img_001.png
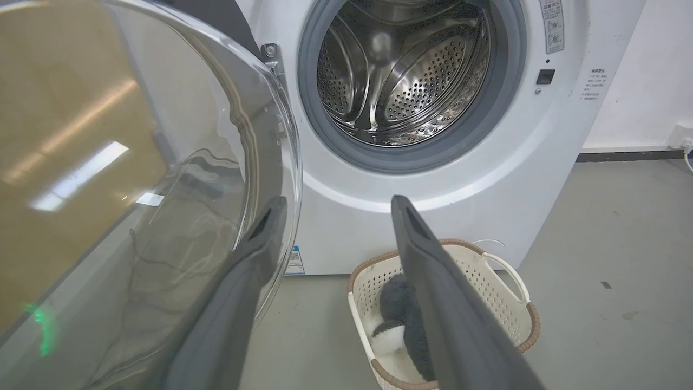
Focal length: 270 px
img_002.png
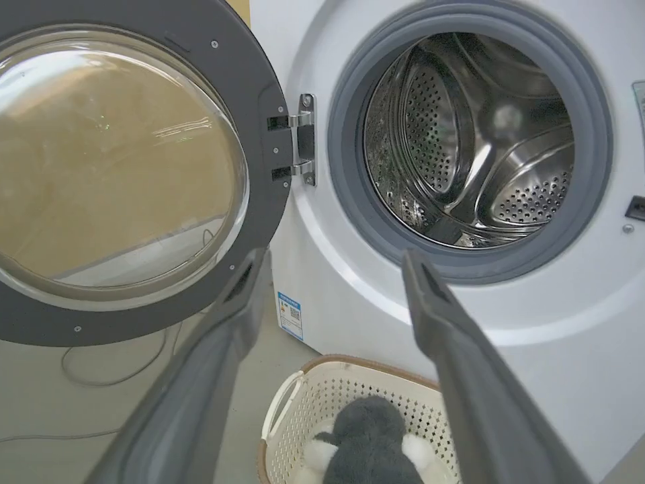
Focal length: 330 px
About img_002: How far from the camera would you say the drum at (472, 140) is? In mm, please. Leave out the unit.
708
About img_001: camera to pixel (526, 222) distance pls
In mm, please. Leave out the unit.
545
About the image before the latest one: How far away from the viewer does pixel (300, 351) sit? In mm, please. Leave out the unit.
555
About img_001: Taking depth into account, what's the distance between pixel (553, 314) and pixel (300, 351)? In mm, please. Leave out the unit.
566
